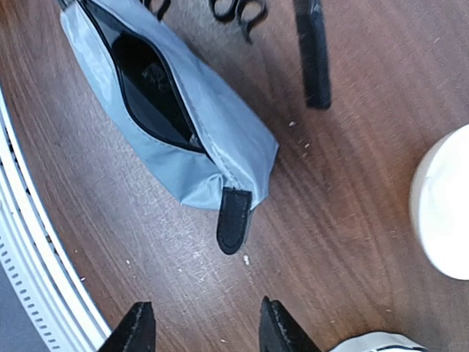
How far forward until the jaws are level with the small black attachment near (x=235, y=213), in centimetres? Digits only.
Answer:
7.1
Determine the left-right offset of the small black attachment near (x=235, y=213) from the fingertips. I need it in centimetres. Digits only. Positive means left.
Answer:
-1.6
